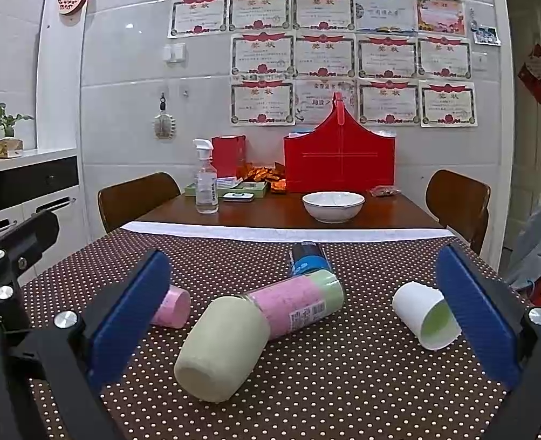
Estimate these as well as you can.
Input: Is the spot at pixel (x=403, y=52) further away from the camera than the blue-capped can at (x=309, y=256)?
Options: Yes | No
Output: Yes
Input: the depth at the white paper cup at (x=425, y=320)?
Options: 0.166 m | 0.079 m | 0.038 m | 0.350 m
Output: 0.350 m
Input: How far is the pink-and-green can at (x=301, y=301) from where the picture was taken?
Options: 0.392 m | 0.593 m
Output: 0.392 m
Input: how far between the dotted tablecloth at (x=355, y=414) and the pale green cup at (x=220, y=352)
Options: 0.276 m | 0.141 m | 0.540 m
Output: 0.141 m
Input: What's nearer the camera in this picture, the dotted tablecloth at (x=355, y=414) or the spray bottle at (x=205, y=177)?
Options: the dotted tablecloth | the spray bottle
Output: the dotted tablecloth
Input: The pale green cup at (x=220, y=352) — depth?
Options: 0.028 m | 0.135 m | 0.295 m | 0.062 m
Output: 0.295 m
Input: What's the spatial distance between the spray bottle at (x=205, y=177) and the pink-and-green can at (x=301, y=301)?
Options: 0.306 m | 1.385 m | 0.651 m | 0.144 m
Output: 0.651 m
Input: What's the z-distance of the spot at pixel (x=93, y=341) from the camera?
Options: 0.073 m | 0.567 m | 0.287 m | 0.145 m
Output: 0.073 m
